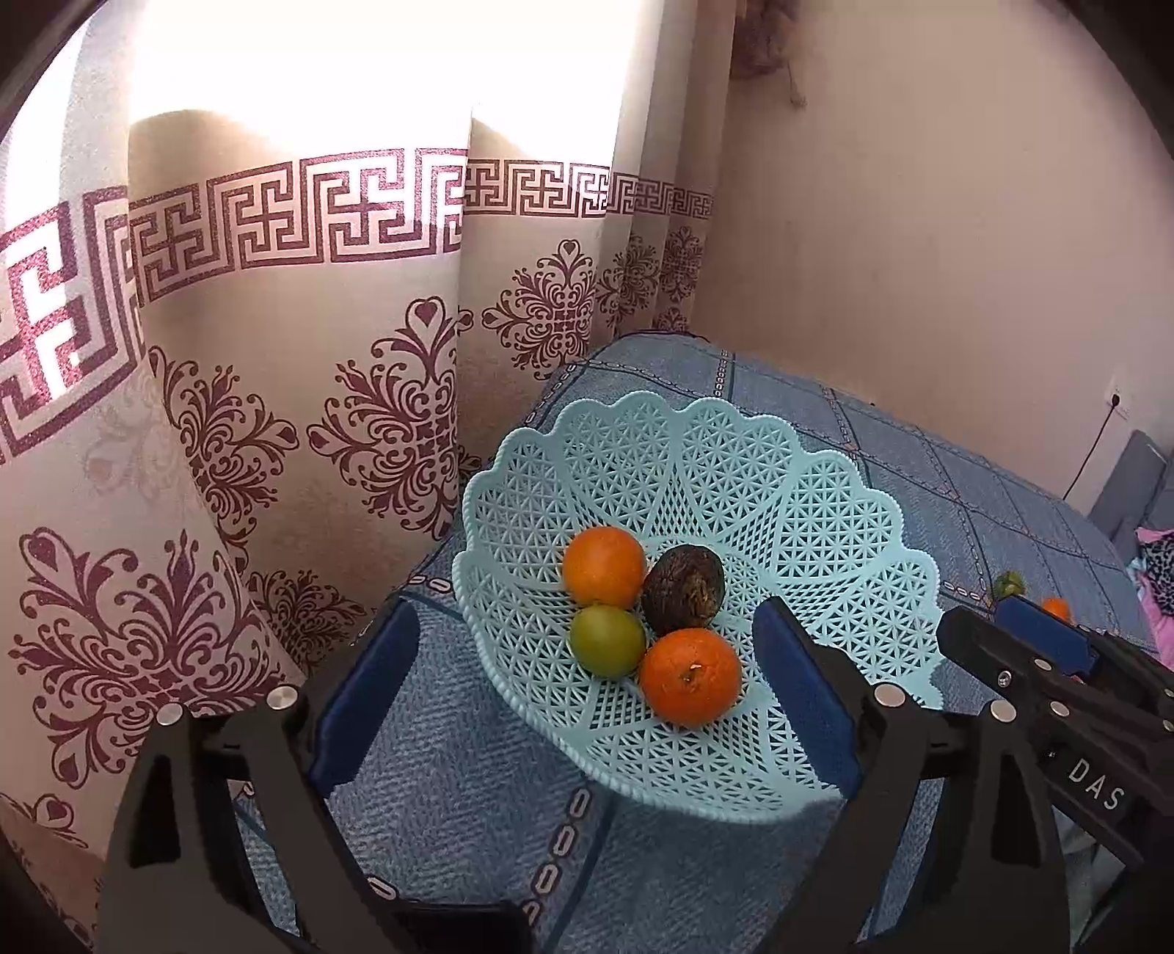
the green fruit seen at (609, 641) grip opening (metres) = 0.030
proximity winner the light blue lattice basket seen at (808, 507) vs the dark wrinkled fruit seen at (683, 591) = dark wrinkled fruit
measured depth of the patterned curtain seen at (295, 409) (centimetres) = 20.1
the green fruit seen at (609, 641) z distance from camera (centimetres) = 15.9
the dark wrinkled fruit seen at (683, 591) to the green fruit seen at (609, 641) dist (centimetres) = 4.0
